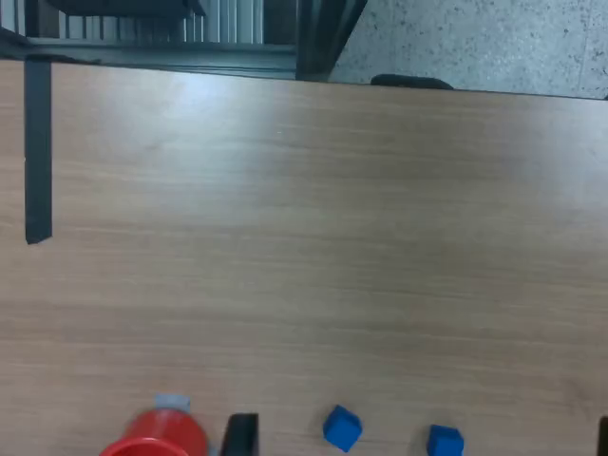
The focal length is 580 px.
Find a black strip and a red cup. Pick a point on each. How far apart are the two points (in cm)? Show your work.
Black strip: at (36, 152), depth ~ 50.6 cm
Red cup: at (156, 439), depth ~ 46.9 cm
Gap in the image plane ~ 26.0 cm
Depth gap = 50.6 - 46.9 = 3.7 cm
Straight-line distance = sqrt(gap in the image plane**2 + depth gap**2) = sqrt(26.0**2 + 3.7**2) = 26.3 cm
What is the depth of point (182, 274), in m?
0.524
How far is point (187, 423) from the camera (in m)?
0.526
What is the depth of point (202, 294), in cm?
52.7
